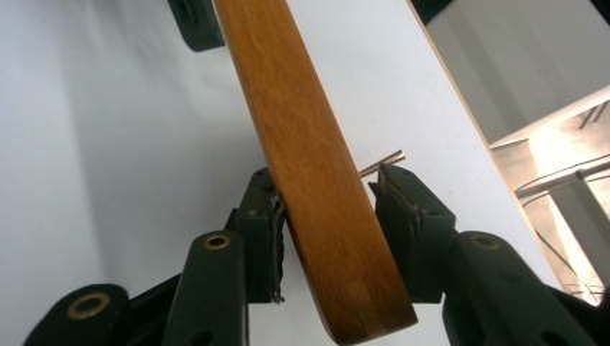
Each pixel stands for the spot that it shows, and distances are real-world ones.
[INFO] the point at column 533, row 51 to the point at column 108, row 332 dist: 174 centimeters.
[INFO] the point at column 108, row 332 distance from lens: 5 centimeters.
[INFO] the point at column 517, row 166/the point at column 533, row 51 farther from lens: The point at column 517, row 166.
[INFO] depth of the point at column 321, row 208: 8 centimeters.
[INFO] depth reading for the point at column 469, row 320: 6 centimeters.
